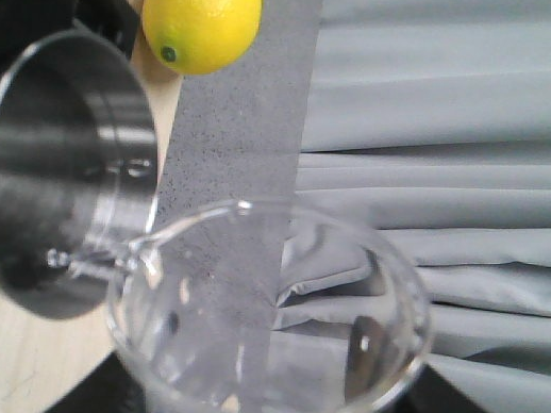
The distance between the lens and the yellow lemon near (204, 17) is 27.0 centimetres.
The distance between the lens and point (36, 71) is 11.9 centimetres.
The distance between the lens and point (110, 38) is 17.1 centimetres.
The distance between the lens and point (236, 351) is 10.6 centimetres.
The distance between the lens and point (40, 92) is 12.2 centimetres.
The distance between the lens and point (477, 3) is 69.4 centimetres.
Looking through the camera, point (3, 201) is about 11.3 centimetres away.
From the look of it, point (413, 220) is 61.3 centimetres from the camera.
